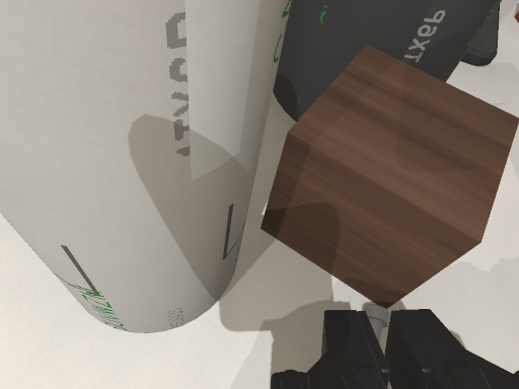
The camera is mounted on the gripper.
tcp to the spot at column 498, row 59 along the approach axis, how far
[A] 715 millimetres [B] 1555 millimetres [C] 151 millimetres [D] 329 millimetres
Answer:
C
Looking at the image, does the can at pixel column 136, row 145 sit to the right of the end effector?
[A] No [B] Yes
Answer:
A
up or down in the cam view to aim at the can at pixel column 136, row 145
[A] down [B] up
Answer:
B
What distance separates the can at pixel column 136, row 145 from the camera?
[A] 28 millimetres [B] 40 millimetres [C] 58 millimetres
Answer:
B
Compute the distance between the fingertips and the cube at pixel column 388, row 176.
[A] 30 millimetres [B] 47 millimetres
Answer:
B
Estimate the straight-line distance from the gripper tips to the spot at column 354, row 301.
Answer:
20 millimetres
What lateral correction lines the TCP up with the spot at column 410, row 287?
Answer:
12 millimetres right
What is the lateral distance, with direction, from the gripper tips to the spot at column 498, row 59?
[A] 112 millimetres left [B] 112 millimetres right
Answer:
B
